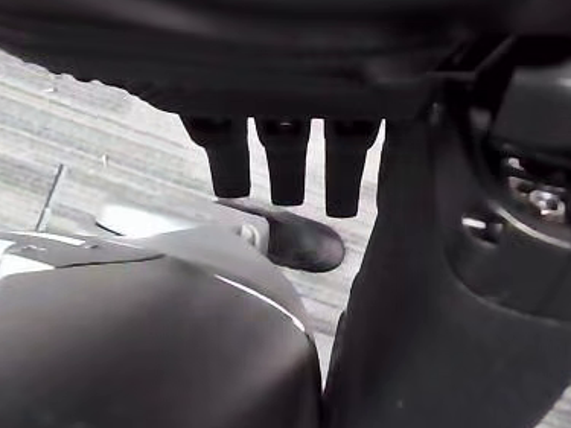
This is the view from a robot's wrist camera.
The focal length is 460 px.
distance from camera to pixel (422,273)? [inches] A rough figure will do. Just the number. 3
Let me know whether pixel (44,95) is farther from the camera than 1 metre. No.
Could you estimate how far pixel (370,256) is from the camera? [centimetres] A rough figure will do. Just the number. 9
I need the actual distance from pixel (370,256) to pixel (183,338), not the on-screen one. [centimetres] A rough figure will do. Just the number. 4
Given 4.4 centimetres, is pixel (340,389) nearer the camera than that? No.
